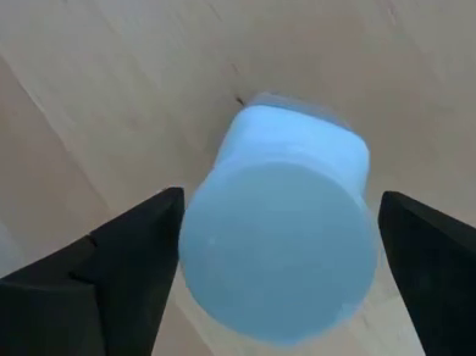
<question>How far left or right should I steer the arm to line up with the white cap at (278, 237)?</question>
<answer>left 0.4 cm</answer>
